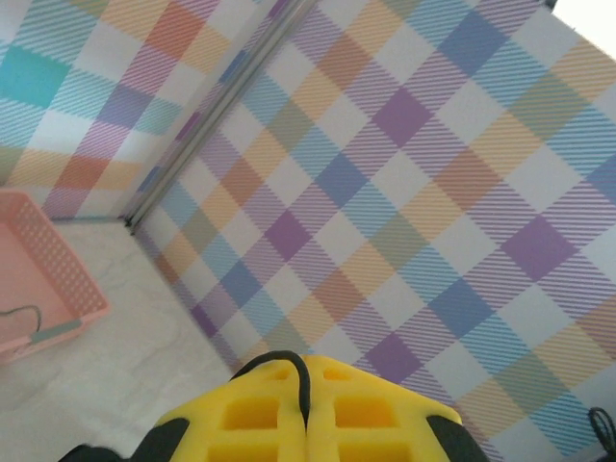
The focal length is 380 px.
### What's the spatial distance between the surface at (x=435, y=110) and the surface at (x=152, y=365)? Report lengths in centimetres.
73.5 centimetres.

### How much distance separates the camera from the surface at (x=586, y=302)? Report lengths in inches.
25.5 inches.

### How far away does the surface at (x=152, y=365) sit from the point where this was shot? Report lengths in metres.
0.724 metres.

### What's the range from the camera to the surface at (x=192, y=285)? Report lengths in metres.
0.976 metres.

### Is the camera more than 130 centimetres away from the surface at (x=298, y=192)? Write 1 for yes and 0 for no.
0

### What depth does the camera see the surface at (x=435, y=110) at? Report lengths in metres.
0.726 metres.

